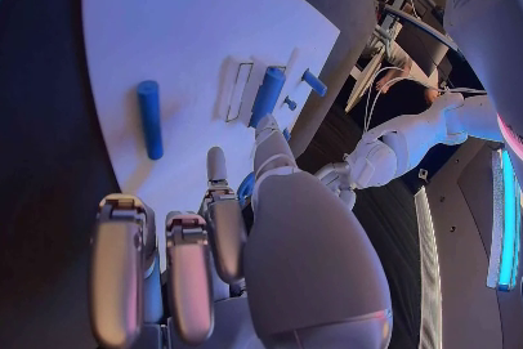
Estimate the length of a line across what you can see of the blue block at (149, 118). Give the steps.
Real size ≈ 4.7 cm
Edges: (147, 81), (152, 158)
Size in pixels = √((152 - 147)² + (158 - 81)²) = 77 px
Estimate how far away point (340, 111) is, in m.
2.119
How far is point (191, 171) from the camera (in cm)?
19.6
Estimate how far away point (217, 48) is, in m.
0.120
